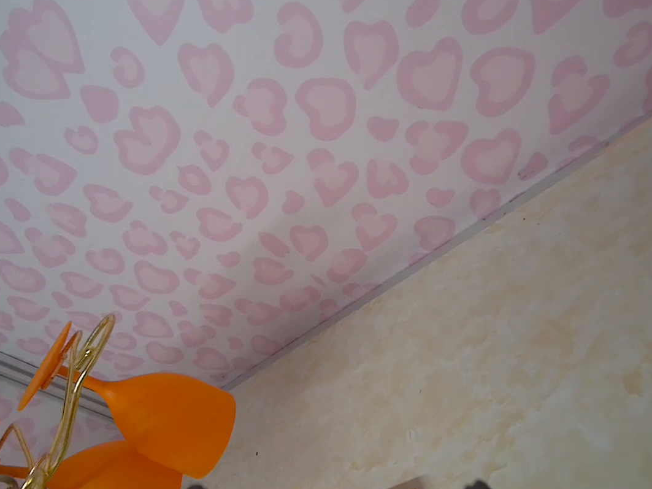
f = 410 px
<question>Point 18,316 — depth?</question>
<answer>73.8 centimetres</answer>
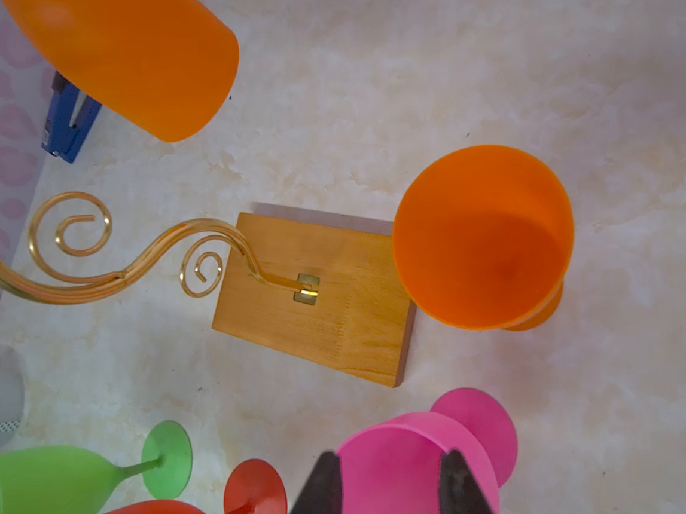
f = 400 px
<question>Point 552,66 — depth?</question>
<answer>33.3 centimetres</answer>
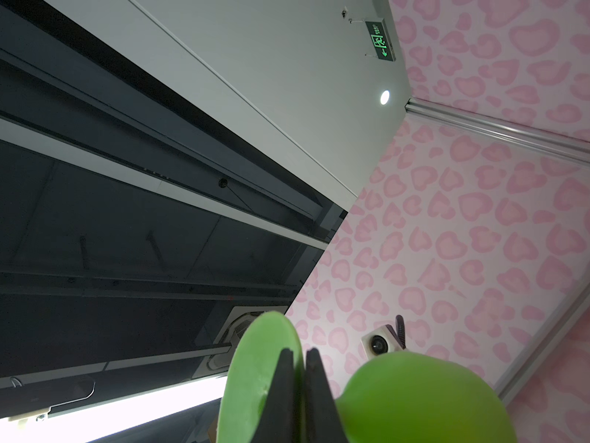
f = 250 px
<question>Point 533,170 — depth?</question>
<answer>58.7 centimetres</answer>
